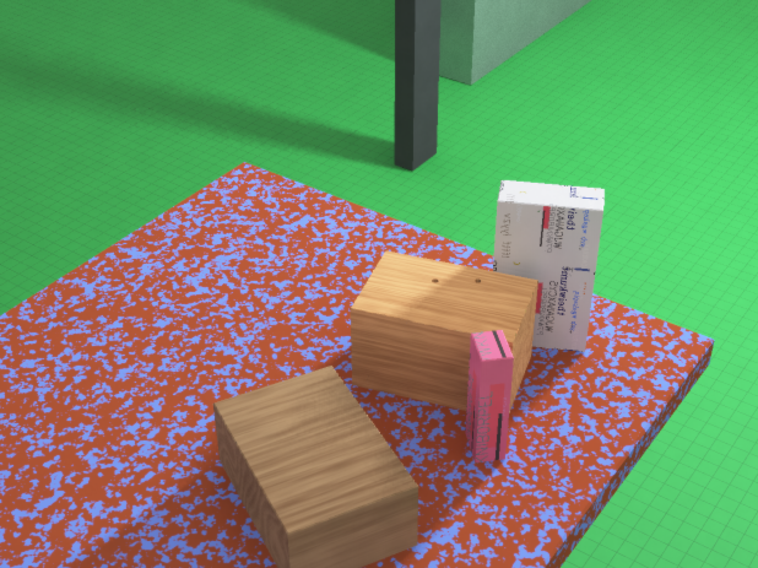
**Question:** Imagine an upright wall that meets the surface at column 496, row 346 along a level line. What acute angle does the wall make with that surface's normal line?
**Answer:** 0°

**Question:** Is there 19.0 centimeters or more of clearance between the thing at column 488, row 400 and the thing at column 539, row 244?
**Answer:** no

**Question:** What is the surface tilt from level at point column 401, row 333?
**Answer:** 90°

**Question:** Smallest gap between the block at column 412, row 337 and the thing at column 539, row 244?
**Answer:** 0.5 centimeters

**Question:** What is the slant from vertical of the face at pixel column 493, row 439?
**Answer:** 0°

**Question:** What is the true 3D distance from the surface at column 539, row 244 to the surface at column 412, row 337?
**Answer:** 12.2 centimeters

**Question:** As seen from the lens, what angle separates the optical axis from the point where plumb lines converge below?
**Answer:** 54°

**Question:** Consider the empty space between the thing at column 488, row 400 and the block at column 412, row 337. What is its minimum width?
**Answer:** 1.4 centimeters

